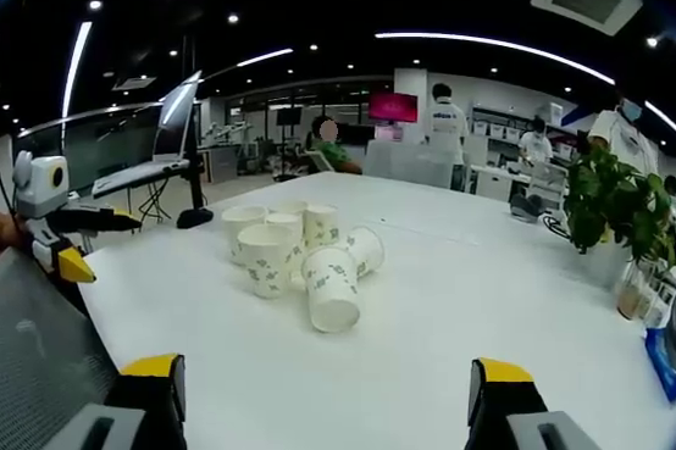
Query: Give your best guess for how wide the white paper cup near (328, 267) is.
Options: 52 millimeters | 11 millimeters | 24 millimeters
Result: 52 millimeters
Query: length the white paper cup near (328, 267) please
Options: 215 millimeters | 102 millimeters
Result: 102 millimeters
